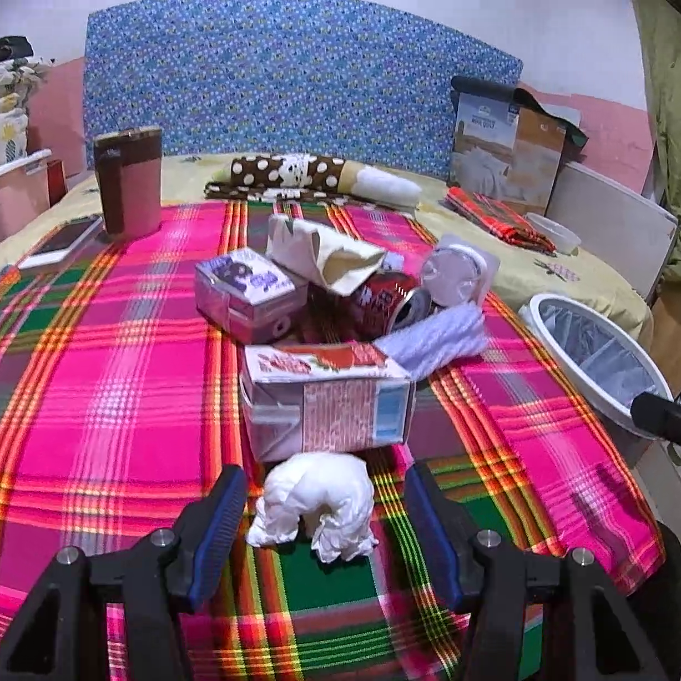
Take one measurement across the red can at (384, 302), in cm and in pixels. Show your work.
Physical span ~ 5.1 cm
Edges: (351, 317), (420, 286)
Span in pixels = sqrt((420 - 351)**2 + (317 - 286)**2) = 76 px
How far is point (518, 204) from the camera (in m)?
1.054
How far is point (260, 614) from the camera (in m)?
0.106
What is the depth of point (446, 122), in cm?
112.6
